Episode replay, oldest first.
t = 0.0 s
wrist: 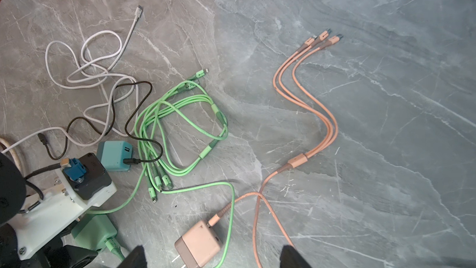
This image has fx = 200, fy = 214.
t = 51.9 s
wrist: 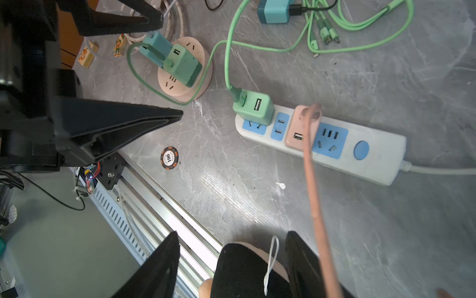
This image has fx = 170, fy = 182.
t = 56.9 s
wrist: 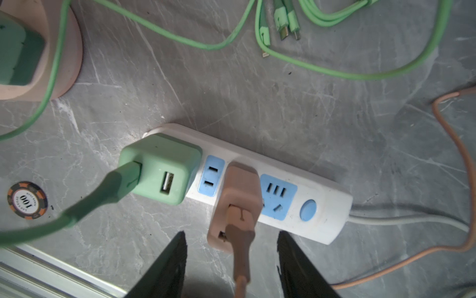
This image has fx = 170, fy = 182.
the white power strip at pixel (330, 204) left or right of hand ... right
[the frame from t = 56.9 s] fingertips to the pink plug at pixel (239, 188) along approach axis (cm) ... 1.5
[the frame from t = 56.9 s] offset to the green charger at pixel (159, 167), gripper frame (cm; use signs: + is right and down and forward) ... -3.9, -3.5, +1.6
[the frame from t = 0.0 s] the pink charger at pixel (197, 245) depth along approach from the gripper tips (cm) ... 9.6
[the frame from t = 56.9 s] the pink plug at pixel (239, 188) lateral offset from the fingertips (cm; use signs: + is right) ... +0.5
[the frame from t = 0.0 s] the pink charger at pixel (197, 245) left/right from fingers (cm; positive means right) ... -1.6
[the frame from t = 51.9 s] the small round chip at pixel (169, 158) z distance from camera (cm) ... 31.2
